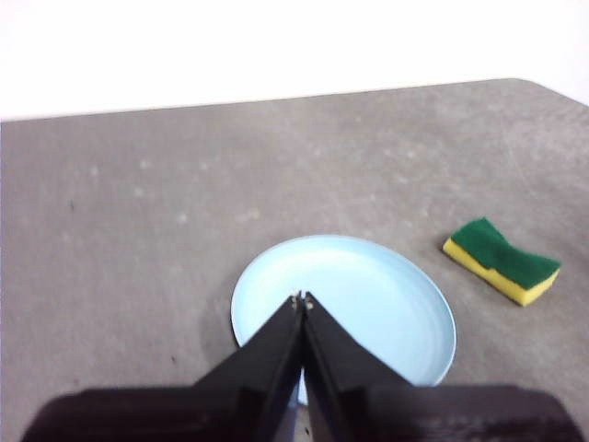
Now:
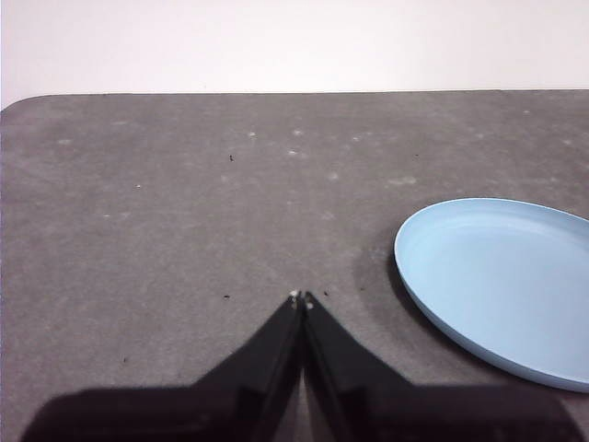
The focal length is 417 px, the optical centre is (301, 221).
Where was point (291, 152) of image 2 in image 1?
[138, 192]
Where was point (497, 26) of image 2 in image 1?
[328, 37]
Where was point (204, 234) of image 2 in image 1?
[48, 312]
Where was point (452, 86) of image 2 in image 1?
[295, 92]
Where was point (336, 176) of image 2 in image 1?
[184, 217]
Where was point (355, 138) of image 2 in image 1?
[204, 166]
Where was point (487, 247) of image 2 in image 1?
[313, 281]
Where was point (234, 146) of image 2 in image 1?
[75, 191]
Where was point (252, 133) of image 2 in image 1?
[95, 171]
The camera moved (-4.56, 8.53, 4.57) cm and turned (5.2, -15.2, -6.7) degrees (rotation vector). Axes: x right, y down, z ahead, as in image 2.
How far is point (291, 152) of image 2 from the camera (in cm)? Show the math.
In image 1: (138, 192)
Lens distortion: small
Without the rotation = (138, 192) rotated by (-5.2, 15.2, 6.7) degrees = (258, 219)
Disparity in y = 219 − 152 = 67 px
Pixels from centre = 219 − 221 = -2 px
Depth = (focal length × move down − pixels from centre × move ahead) ÷ disparity = (417 × 8.53 − (-2) × 4.57) ÷ 67 = (3557.01 − (-9.14)) ÷ 67 = 3566.15 ÷ 67 = 53.2 cm
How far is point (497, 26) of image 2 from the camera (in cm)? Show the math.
In image 1: (328, 37)
Lens distortion: small
Without the rotation = (328, 37) rotated by (-5.2, 15.2, 6.7) degrees = (461, 82)
Disparity in y = 82 − 26 = 56 px
Pixels from centre = 82 − 221 = -139 px
Depth = (focal length × move down − pixels from centre × move ahead) ÷ disparity = (417 × 8.53 − (-139) × 4.57) ÷ 56 = (3557.01 − (-635.23)) ÷ 56 = 4192.24 ÷ 56 = 74.9 cm
